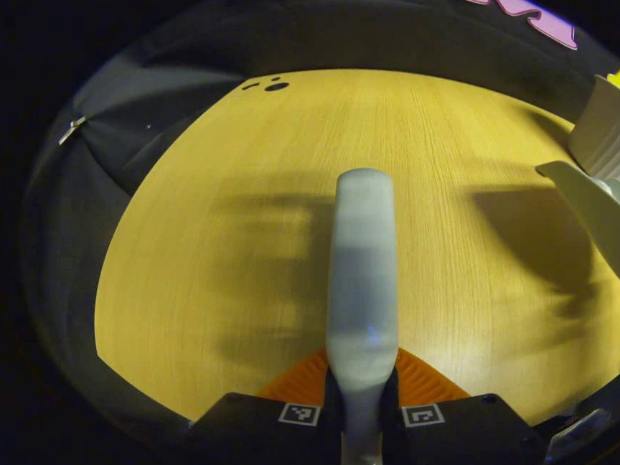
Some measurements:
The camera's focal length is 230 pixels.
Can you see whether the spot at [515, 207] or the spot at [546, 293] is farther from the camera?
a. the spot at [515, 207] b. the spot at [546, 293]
a
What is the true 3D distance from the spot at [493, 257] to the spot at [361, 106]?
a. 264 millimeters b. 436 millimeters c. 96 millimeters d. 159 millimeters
a
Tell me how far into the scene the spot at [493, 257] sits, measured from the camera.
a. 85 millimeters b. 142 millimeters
b
